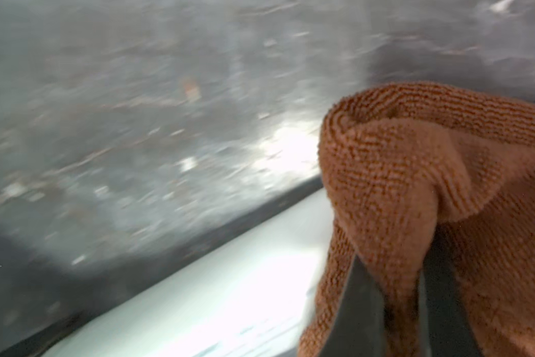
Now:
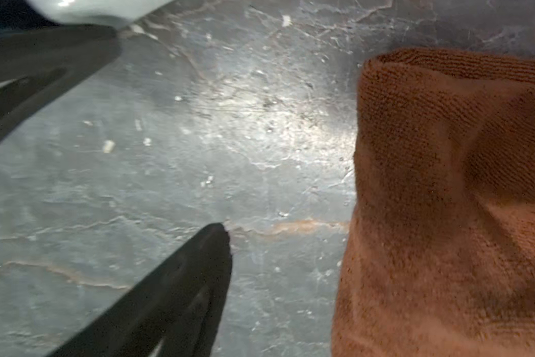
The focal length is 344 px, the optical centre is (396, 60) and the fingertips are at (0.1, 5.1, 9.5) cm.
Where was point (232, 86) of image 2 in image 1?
[139, 240]
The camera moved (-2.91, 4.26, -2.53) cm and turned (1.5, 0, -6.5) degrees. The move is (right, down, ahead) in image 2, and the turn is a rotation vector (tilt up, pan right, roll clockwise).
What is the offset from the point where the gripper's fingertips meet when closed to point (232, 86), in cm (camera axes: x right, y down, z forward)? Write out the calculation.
Match in image 1: (139, 240)
Lens distortion: small
With the camera's turn undone = (139, 240) rotated by (-1.5, 0, 6.5) degrees = (116, 221)
Shift in y = 221 - 86 = 135 px
Pixels from centre = 221 - 60 = 161 px
Depth = (focal length * move down - pixels from centre * move ahead) / shift = (344 * 4.26 - 161 * (-2.53)) / 135 = (1465.44 - (-407.33)) / 135 = 1872.77 / 135 = 13.9 cm
Right of the camera = (x - centre x) * depth / focal length = (232 - 396) * 13.9 / 344 = -6.6 cm
Down from the camera = (y - centre y) * depth / focal length = (86 - 60) * 13.9 / 344 = 1.1 cm
Offset = (right, down, depth) - fingertips = (-6.6, 1.1, 13.9) - (0.1, 5.1, 9.5) = (-6.7, -4.0, 4.4) cm
Would the fingertips close on that exact spot? no
